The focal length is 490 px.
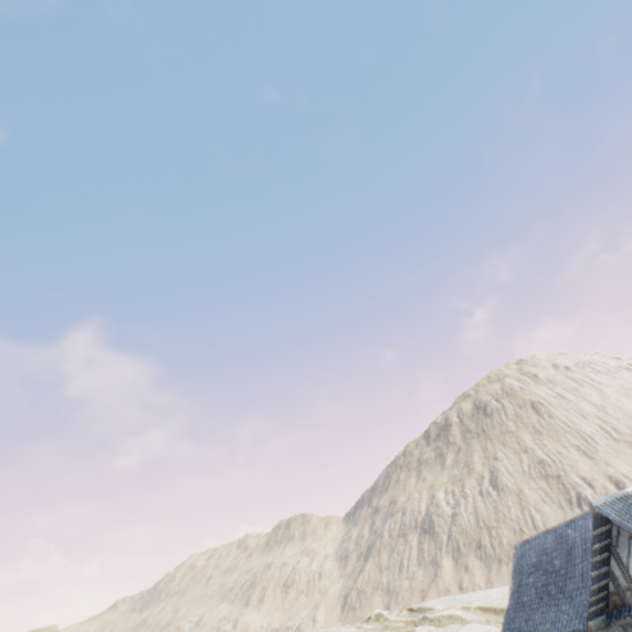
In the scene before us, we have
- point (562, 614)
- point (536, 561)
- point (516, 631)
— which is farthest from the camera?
point (536, 561)

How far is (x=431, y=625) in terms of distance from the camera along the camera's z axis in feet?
102

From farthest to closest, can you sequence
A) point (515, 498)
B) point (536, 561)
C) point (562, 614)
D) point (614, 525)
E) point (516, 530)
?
point (515, 498) → point (516, 530) → point (536, 561) → point (562, 614) → point (614, 525)

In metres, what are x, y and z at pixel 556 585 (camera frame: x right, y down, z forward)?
(8.70, 9.72, 16.01)

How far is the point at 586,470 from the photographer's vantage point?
68056mm

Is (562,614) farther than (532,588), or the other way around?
(532,588)

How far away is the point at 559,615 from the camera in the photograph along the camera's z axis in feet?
49.2

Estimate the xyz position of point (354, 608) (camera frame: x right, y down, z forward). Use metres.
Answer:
(6.69, 46.61, 74.33)

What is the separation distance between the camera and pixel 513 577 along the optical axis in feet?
61.1

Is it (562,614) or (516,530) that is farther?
(516,530)

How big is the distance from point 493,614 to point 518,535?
3910 cm

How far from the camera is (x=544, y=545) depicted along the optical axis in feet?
58.2

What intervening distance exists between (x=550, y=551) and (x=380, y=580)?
68134 mm

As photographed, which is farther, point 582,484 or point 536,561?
point 582,484

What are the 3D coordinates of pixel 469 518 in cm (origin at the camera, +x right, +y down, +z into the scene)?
(2502, 3271, 7384)

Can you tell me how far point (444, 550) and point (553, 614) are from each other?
209ft

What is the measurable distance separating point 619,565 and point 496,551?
60.1 metres

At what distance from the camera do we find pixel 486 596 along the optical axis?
108 ft

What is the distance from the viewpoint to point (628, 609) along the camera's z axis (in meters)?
12.5

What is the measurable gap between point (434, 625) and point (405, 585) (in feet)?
149

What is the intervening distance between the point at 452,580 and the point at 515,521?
1256 cm

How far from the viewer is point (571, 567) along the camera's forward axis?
15.7 m

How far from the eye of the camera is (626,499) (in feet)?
42.4
